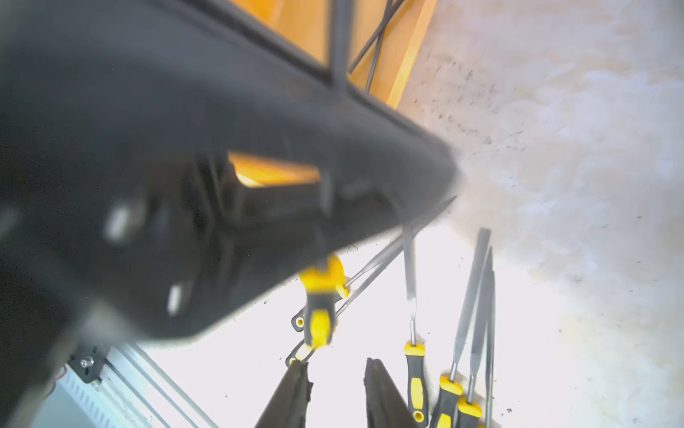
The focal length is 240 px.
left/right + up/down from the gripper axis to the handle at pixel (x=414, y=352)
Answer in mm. Right by 63 millimeters, down by 90 millimeters.
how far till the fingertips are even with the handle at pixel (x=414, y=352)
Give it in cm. 7.1 centimeters.
